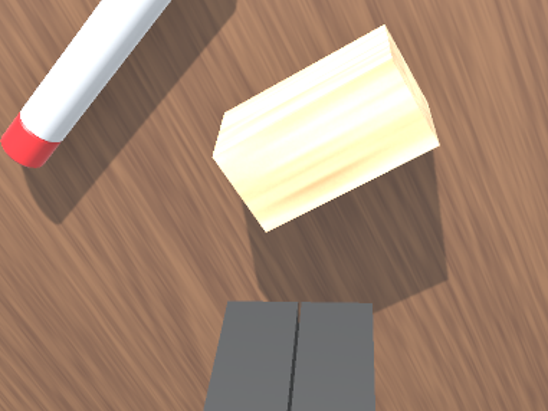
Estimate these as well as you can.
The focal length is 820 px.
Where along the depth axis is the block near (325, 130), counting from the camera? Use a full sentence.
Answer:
The camera sees the block near (325, 130) at a depth of 9.1 inches.
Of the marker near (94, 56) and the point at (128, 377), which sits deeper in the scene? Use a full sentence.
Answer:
Of the marker near (94, 56) and the point at (128, 377), the one sitting further away is the point at (128, 377).
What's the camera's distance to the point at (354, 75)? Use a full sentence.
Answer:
Relative to the camera, the point at (354, 75) sits at a depth of 8.9 inches.
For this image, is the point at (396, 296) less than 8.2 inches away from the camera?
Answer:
No.
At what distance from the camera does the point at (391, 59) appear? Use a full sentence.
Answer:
From where the picture was taken, the point at (391, 59) is about 8.6 inches away.
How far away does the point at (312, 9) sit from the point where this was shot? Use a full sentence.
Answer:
Measured from the camera, the point at (312, 9) is 9.7 inches away.
